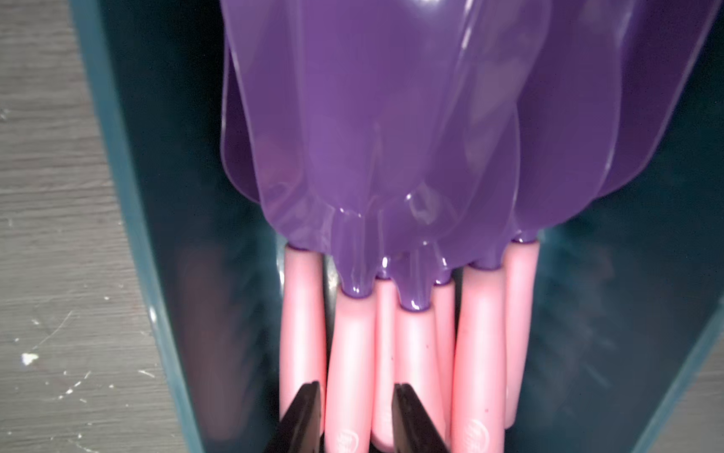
In this image, the depth of pixel (x=520, y=418) is roughly 16 centimeters.
Out of pixel (x=655, y=130) and pixel (x=92, y=327), the one further from the camera is pixel (x=92, y=327).
Pixel (x=436, y=405) lies at roughly 12 centimeters from the camera.
The estimated distance from pixel (x=92, y=327) to pixel (x=300, y=437) is 16 centimeters.
Between pixel (x=606, y=177) and pixel (x=179, y=279), the distance is 14 centimeters.
Pixel (x=179, y=279) sits 8 centimeters from the camera.
